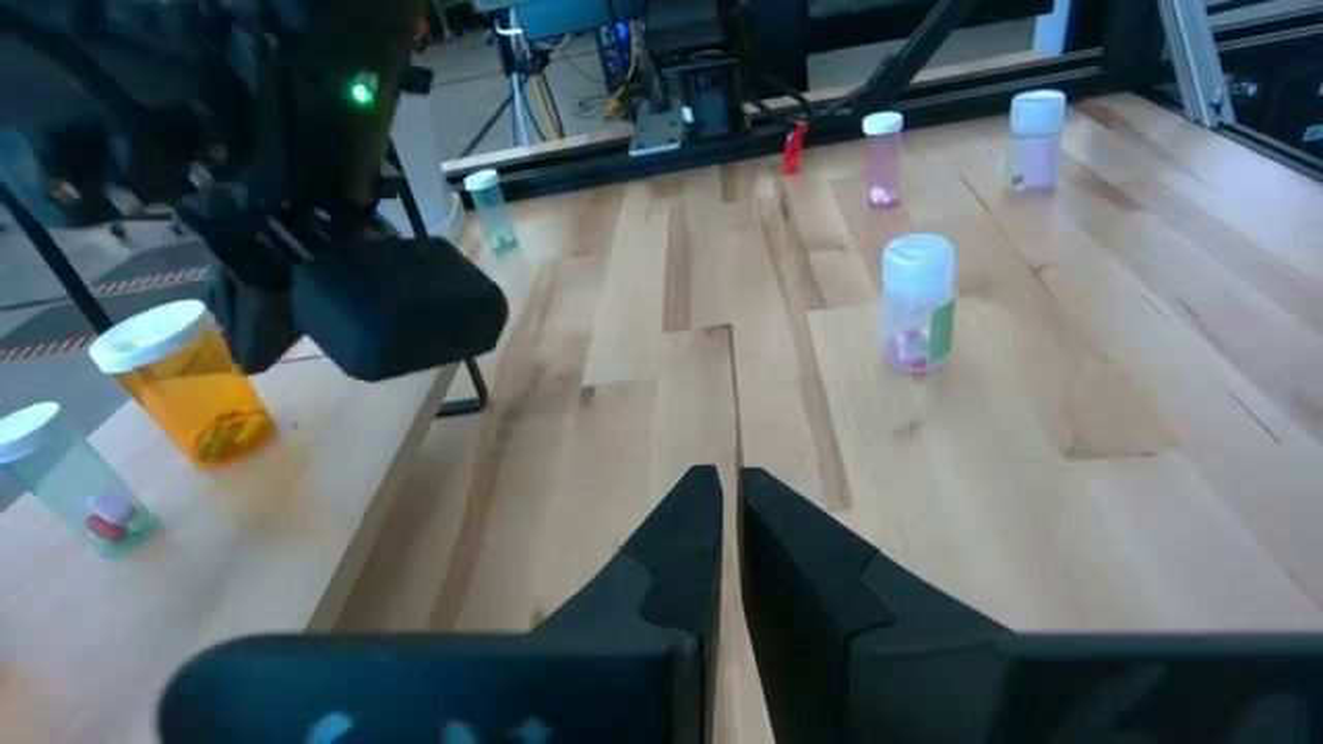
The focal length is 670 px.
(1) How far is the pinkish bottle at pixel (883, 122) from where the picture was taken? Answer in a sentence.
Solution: Along the camera's viewing axis, the pinkish bottle at pixel (883, 122) is 18.3 inches out.
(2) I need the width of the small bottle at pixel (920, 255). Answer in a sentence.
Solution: The small bottle at pixel (920, 255) measures 1.2 inches across.
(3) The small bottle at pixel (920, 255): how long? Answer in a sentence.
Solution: The length of the small bottle at pixel (920, 255) is about 2.7 inches.
